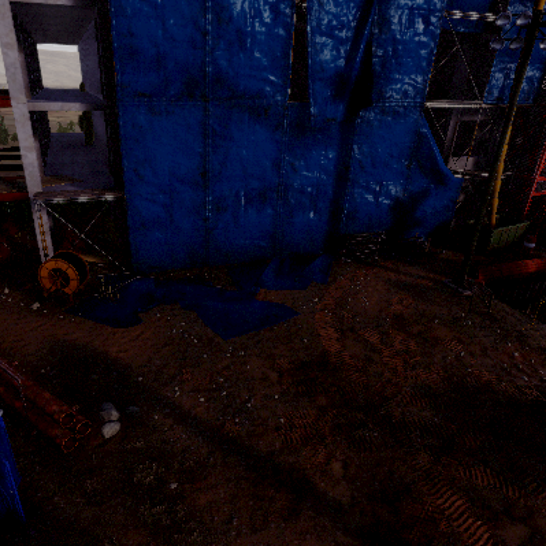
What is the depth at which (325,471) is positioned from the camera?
11.1 m

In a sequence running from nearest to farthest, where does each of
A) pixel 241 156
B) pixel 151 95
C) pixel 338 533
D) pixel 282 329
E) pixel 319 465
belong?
pixel 338 533 < pixel 319 465 < pixel 282 329 < pixel 151 95 < pixel 241 156

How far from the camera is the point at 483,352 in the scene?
56.7 feet

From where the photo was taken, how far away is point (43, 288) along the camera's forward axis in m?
18.6

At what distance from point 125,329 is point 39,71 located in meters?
28.8

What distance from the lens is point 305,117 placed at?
22683 mm

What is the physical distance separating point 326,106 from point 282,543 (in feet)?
63.6

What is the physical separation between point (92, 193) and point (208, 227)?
586 cm

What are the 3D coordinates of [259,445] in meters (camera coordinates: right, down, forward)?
(-0.40, 4.80, 11.74)

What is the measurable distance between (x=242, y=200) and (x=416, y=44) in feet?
37.6

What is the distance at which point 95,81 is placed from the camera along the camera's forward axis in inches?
1074

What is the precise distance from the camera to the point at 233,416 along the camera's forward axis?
42.1ft

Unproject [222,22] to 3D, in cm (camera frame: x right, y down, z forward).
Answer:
(-227, -1051, 1954)

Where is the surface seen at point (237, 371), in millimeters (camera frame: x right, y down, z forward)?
(-1273, 3454, 14851)

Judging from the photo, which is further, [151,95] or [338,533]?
[151,95]

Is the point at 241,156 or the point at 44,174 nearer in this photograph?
the point at 241,156

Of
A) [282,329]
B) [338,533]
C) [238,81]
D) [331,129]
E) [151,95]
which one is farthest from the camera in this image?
[331,129]

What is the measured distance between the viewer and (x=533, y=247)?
28.6m

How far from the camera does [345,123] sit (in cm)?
2372

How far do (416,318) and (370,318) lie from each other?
6.69 ft

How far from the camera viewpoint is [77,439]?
10.8 metres

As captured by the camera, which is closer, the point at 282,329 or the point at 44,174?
the point at 282,329

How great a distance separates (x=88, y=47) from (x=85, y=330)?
21721 millimetres
